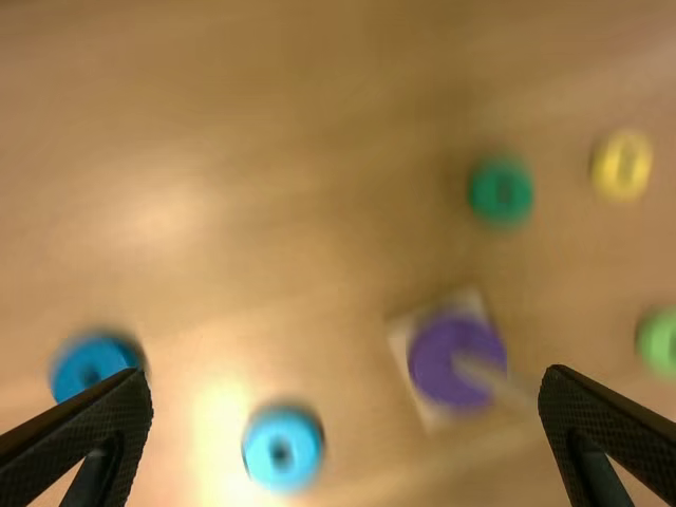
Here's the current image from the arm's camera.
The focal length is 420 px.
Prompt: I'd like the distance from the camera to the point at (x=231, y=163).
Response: 36.0 centimetres

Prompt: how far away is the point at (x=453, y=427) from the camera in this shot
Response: 34.8 centimetres

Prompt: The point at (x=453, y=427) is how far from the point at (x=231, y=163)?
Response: 29.6 centimetres

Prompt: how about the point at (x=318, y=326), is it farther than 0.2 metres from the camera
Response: Yes

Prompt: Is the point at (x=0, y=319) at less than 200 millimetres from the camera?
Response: No

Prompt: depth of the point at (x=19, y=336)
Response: 33.7 centimetres

